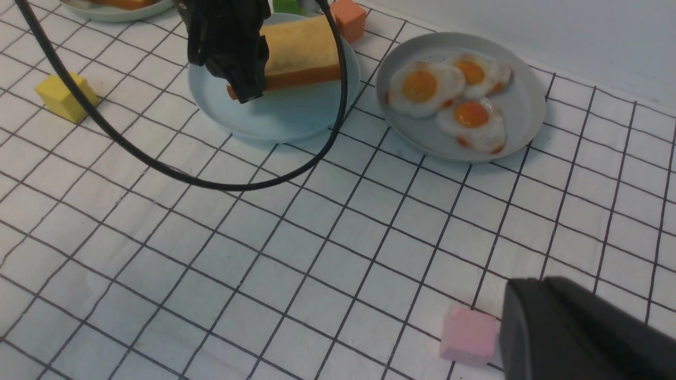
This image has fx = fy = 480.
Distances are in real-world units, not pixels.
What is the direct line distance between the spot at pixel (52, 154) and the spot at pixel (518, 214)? Around 46.8cm.
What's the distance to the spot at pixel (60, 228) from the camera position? I'd say 44.2cm.
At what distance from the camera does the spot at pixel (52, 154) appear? Close to 48.3cm.
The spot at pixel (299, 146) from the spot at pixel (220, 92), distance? It's about 11.3cm.
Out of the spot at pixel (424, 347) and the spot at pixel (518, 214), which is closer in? The spot at pixel (424, 347) is closest.
